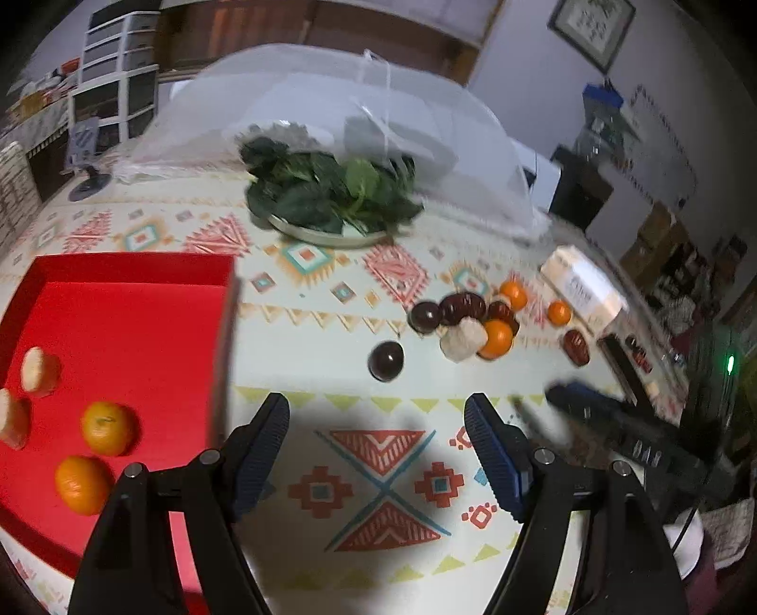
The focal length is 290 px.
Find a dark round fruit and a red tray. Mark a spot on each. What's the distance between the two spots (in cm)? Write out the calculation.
Dark round fruit: pixel (387, 357), depth ≈ 19.6 cm
Red tray: pixel (137, 329), depth ≈ 16.3 cm
Gap in the image plane ≈ 18.7 cm
Depth gap = 19.6 − 16.3 = 3.3 cm
Straight-line distance = √(gap in the image plane² + depth gap²) = √(18.7² + 3.3²) = 19.0 cm
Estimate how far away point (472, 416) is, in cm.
9.8
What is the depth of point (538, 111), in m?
1.06
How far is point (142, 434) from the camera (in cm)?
12.5
